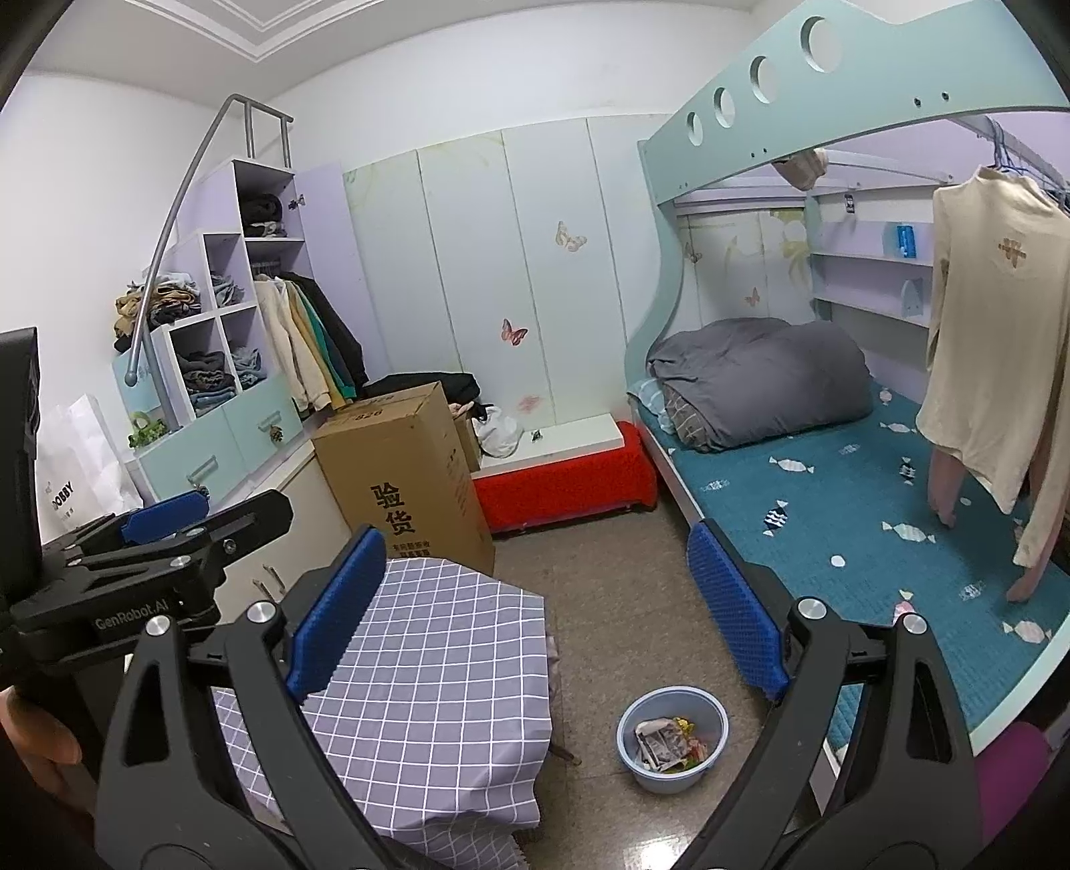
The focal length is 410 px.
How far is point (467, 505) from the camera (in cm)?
152.4
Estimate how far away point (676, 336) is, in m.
1.799
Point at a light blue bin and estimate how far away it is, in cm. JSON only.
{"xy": [696, 705], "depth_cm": 73.3}
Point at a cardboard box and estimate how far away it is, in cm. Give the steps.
Position in the image: (466, 433)
Opposite edges: (461, 417), (477, 470)
Size in pixels = sqrt((477 - 461)^2 + (470 - 417)^2) = 55 px
Real size ≈ 23.9 cm
Depth = focal length * real size / size in pixels = 410 * 23.9 / 55 = 178.2 cm
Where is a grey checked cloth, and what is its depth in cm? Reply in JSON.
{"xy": [429, 720], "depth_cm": 40.6}
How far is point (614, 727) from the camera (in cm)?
90.4
